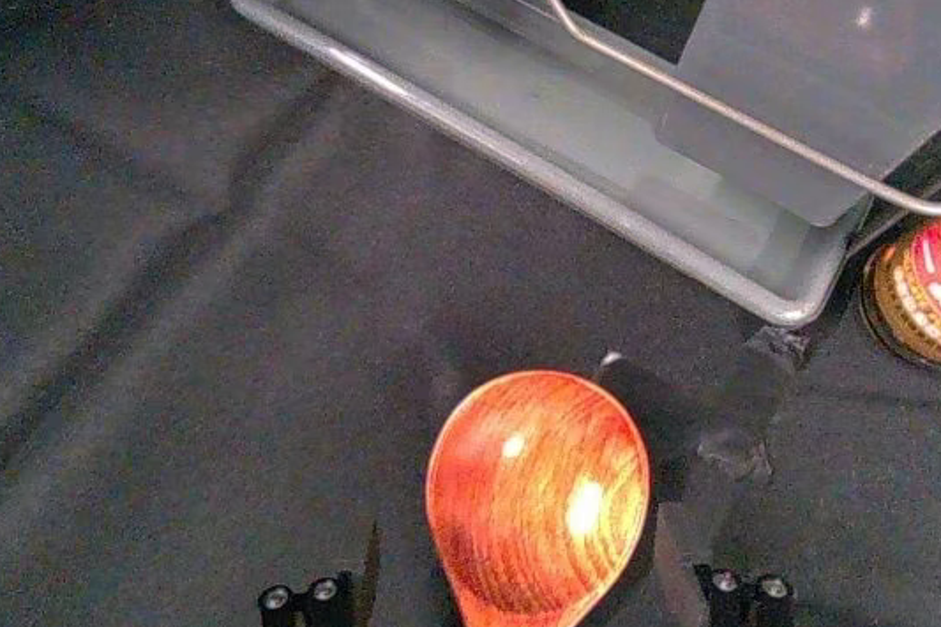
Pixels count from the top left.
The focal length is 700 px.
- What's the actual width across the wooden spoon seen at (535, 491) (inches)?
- 2.5 inches
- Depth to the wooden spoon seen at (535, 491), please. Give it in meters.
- 0.199 meters
